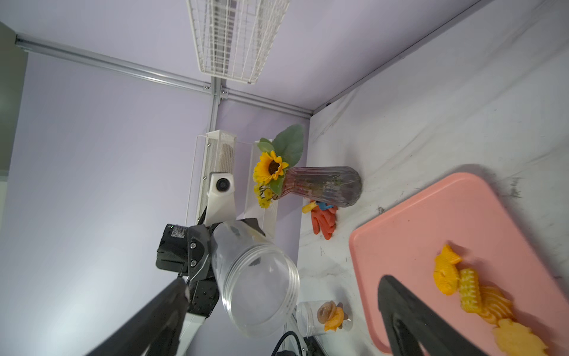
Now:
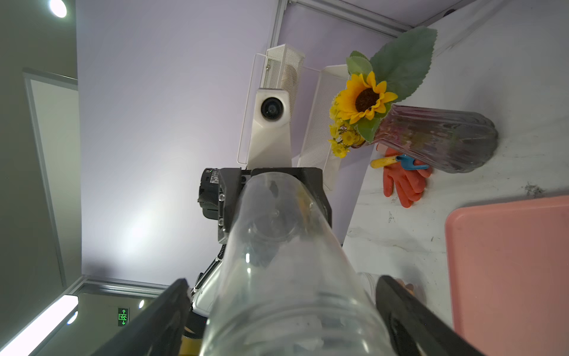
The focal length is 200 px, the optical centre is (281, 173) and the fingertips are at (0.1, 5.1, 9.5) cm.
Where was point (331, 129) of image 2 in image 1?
[255, 189]
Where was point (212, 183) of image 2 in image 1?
[173, 236]
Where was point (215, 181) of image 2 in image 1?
[176, 234]
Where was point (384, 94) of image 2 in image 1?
[281, 163]
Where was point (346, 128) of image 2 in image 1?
[266, 187]
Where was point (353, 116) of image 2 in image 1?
[266, 178]
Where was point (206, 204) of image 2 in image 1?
[165, 254]
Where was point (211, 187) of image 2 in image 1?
[172, 239]
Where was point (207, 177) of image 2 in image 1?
[169, 231]
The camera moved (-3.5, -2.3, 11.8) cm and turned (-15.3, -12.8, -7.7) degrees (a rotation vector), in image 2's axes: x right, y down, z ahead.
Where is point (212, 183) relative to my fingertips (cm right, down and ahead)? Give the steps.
Same point in image 1: (173, 236)
Lens distortion: small, but non-square pixels can throw off triangulation
Depth ≈ 27.4 cm
Right of the camera ≈ -9.4 cm
Down from the camera ≈ 1.2 cm
Offset = (right, down, depth) - fingertips = (-9.4, 1.2, 27.4) - (0.1, 5.1, 9.5) = (-9.5, -3.9, 17.9) cm
If I closed now, would that point be between the fingertips? no
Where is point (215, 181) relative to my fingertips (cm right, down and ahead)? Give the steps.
Same point in image 1: (176, 234)
Lens distortion: small, but non-square pixels can throw off triangulation
Depth ≈ 27.5 cm
Right of the camera ≈ -9.0 cm
Down from the camera ≈ 0.9 cm
Offset = (right, down, depth) - fingertips = (-9.0, 0.9, 27.5) - (0.1, 5.1, 9.5) = (-9.1, -4.2, 18.0) cm
If I closed now, would that point be between the fingertips? no
